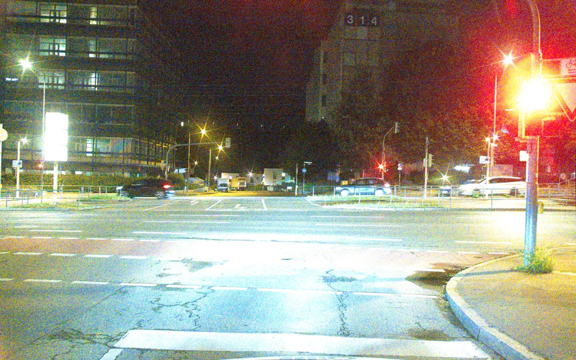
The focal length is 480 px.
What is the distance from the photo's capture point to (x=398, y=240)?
515 inches

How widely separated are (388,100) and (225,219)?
137 ft

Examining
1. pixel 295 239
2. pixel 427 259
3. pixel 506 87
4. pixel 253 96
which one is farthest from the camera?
pixel 506 87

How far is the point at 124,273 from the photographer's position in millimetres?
7799

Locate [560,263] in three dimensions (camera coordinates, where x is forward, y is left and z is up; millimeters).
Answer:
(9125, -5038, -1559)

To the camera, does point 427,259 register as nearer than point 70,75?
Yes

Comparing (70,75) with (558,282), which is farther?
(70,75)

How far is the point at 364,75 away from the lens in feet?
173

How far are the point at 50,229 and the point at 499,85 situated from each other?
45.8m

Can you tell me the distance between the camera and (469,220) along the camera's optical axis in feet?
61.7

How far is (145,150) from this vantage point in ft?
211

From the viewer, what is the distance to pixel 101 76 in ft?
197

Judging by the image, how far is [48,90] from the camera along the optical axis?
58.8 metres

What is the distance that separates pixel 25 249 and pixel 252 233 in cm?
583

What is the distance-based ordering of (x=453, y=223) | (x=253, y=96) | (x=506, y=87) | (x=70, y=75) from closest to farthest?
(x=453, y=223)
(x=253, y=96)
(x=506, y=87)
(x=70, y=75)

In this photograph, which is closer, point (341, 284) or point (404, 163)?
point (341, 284)

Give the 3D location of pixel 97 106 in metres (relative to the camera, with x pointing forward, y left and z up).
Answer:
(58.79, 23.66, 8.17)

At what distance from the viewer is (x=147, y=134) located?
6185 centimetres

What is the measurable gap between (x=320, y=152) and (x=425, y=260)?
158 feet

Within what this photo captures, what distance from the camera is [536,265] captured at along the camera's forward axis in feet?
28.0

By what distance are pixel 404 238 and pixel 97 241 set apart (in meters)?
7.97

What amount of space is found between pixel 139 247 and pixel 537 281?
7958 millimetres

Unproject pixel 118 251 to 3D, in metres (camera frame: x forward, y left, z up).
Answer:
(10.00, 3.58, -1.47)
